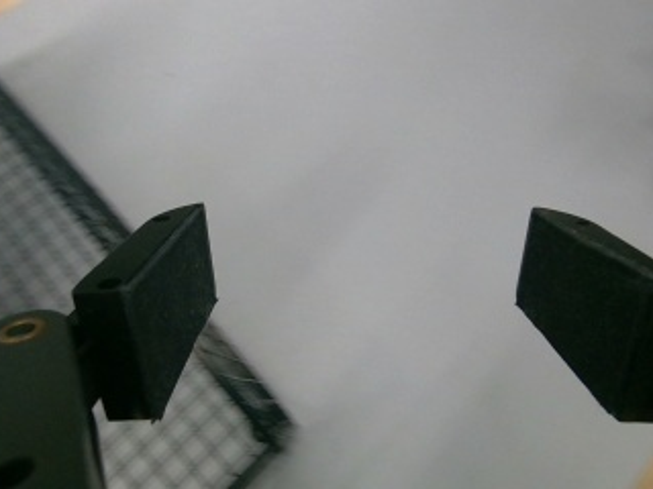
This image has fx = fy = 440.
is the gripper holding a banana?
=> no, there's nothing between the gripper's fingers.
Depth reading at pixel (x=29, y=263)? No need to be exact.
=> Roughly 26 centimetres from the viewpoint.
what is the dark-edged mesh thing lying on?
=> it's on a plain, pale grey or white surface.
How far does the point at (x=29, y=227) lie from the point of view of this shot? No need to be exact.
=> Its depth is about 27 centimetres.
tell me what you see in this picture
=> two black gripper fingers are open over a pale surface, with part of a dark-edged mesh or grid-patterned object at the lower left.
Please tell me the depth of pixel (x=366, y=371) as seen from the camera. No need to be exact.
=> It's roughly 24 centimetres from the lens.
